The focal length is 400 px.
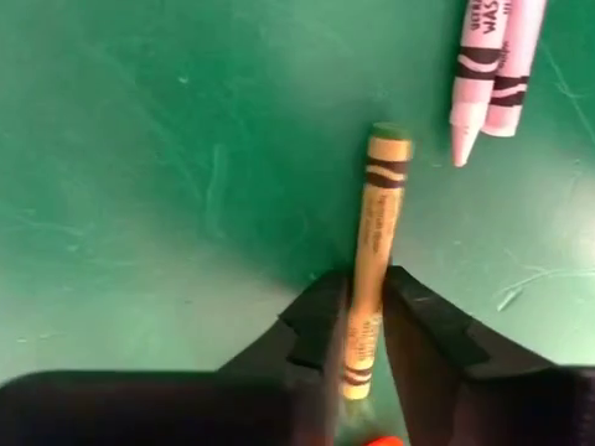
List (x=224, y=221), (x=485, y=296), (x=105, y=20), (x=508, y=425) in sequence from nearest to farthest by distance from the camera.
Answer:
(x=508, y=425) < (x=105, y=20) < (x=224, y=221) < (x=485, y=296)

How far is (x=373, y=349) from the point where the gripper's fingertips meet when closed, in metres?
0.018

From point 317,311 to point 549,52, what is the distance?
3.24 inches

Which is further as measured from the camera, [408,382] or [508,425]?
[408,382]

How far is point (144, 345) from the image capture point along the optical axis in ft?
0.337

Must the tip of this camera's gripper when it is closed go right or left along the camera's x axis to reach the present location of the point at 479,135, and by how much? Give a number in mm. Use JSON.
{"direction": "right", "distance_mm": 26}

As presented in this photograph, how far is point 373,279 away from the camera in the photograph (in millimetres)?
101

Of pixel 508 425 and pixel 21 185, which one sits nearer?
pixel 508 425

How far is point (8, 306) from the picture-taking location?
92 mm

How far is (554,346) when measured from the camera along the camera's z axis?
0.455 ft

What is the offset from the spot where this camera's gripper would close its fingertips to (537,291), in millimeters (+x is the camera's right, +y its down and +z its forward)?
(59, 4, 17)

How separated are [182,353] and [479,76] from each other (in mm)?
97

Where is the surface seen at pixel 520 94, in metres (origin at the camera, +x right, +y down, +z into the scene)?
(0.050, -0.029, 0.086)

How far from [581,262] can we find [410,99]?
0.085 meters

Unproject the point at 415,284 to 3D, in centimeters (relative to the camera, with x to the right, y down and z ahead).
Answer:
(2.7, 1.4, 9.1)

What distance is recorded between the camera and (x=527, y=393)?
0.044m

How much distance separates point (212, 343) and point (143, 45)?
2.81 inches

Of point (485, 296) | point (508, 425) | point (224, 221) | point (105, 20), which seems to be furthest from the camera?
point (485, 296)

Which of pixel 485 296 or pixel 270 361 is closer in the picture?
pixel 270 361

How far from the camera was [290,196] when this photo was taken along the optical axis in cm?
9.4

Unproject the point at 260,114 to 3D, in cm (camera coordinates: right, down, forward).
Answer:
(-0.7, -2.3, 8.5)

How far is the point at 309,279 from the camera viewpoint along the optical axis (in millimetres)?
104

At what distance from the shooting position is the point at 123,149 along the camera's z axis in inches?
3.26

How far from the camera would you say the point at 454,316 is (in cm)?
7.4

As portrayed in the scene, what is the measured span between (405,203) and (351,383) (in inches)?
2.14

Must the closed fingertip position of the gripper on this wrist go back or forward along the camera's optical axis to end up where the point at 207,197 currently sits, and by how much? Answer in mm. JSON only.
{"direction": "back", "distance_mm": 18}
